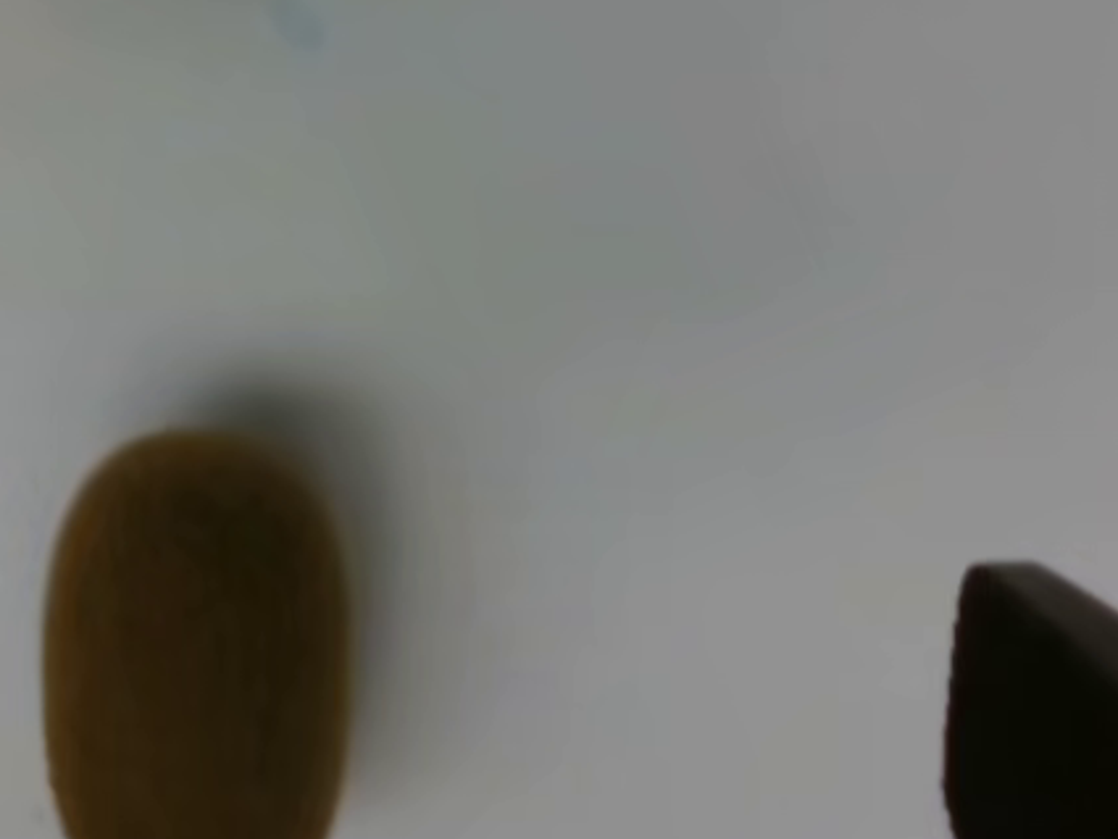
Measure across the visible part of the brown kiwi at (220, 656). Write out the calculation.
Physical size ≈ 5.1 cm
Opposite edges: (46, 656), (348, 656)
Size in pixels = 348 − 46 = 302 px
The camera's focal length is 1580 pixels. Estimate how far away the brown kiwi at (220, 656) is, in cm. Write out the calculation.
Distance = focal length × physical size / size in pixels = 1580 × 5.1 / 302 = 26.7 cm
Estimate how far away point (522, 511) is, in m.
0.288
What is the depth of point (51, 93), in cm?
29.7
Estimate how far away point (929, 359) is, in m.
0.273
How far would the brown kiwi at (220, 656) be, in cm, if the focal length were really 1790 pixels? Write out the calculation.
Distance = focal length × physical size / size in pixels = 1790 × 5.1 / 302 = 30.2 cm
